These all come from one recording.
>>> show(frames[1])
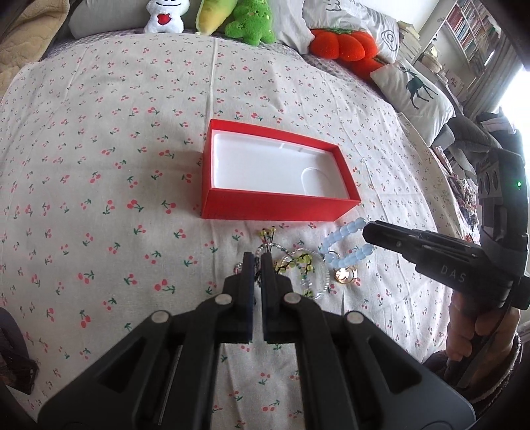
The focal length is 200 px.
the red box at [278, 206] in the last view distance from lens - 205 millimetres
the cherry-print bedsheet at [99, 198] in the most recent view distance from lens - 166 millimetres
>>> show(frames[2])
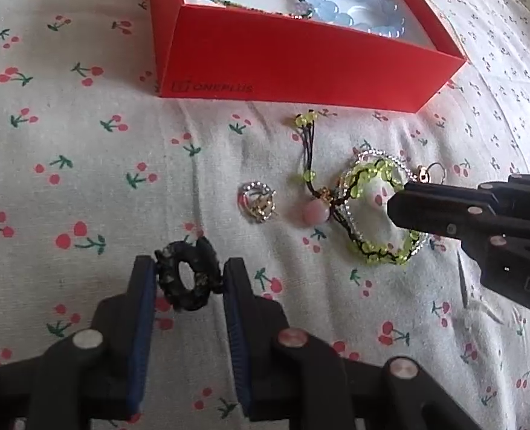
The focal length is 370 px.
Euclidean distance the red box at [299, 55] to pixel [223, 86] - 40 millimetres
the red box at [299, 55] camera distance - 162 millimetres
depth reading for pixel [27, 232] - 118 millimetres
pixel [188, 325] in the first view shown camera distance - 61 millimetres
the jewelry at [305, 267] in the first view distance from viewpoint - 219 millimetres
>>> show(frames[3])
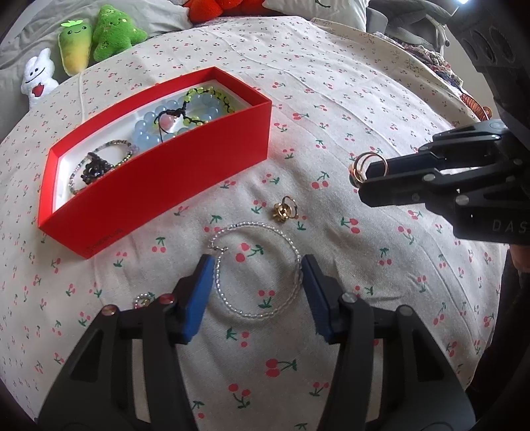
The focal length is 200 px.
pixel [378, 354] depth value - 83 millimetres
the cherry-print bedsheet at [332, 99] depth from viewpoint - 219 millimetres
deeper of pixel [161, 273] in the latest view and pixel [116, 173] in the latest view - pixel [161, 273] in the latest view
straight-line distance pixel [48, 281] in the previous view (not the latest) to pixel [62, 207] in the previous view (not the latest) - 30 millimetres
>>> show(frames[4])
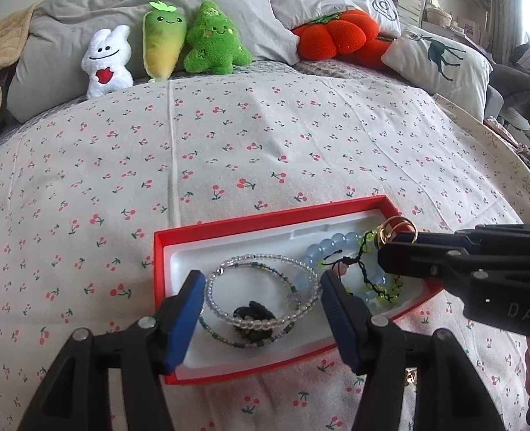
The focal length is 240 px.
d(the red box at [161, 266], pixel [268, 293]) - 67 millimetres
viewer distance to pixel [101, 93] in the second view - 150 millimetres
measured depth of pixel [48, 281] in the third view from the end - 117 millimetres
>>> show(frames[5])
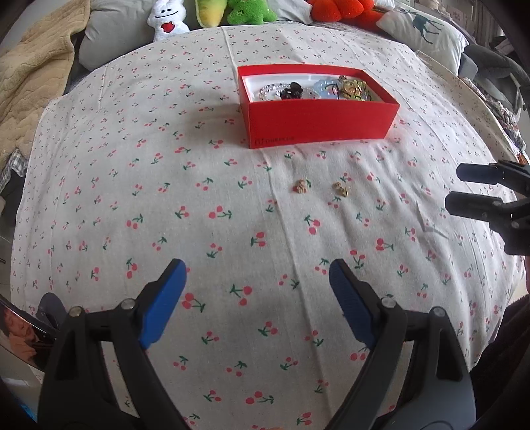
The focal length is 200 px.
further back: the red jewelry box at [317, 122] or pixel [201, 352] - the red jewelry box at [317, 122]
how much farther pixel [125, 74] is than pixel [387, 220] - 142 millimetres
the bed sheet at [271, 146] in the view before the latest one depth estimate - 285 millimetres
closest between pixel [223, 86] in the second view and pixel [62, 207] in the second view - pixel [62, 207] in the second view
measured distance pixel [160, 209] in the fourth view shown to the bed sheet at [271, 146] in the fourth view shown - 153 millimetres
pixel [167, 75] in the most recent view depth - 297 millimetres
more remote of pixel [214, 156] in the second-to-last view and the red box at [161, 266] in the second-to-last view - pixel [214, 156] in the second-to-last view
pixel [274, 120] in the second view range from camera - 183 millimetres
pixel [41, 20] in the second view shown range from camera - 149 millimetres
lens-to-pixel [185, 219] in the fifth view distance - 164 millimetres
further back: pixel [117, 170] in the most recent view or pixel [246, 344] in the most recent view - pixel [117, 170] in the most recent view
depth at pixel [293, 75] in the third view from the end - 246 millimetres
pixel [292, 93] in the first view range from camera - 372 millimetres
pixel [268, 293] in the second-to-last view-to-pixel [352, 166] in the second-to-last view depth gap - 145 millimetres
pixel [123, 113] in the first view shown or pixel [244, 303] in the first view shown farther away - pixel [123, 113] in the first view shown
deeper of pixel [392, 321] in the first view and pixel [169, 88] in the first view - pixel [169, 88] in the first view
